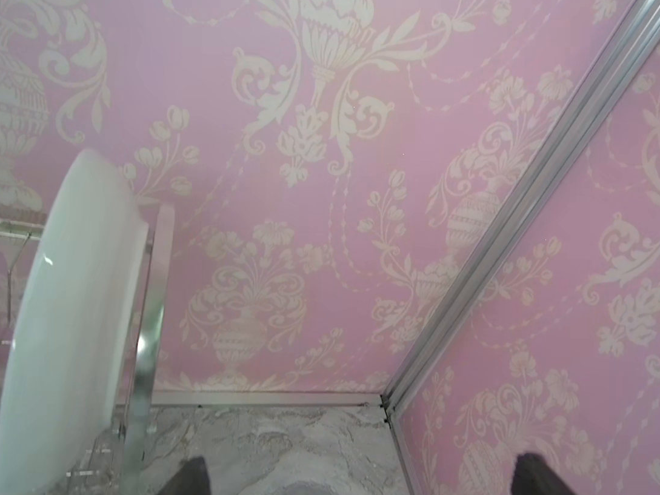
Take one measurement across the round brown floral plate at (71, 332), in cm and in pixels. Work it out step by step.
Actual size ~ 5.4 cm
Opposite edges: (15, 324), (125, 348)
Size in pixels = sqrt((125 - 15)**2 + (348 - 324)**2) = 113 px
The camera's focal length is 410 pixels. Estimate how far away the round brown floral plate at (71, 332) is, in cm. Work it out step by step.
Depth = focal length * actual size / size in pixels = 410 * 5.4 / 113 = 19.6 cm
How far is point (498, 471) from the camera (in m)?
0.583
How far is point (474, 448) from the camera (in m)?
0.631
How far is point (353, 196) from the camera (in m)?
0.526
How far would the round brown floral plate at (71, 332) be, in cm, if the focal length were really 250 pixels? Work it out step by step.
Depth = focal length * actual size / size in pixels = 250 * 5.4 / 113 = 11.9 cm
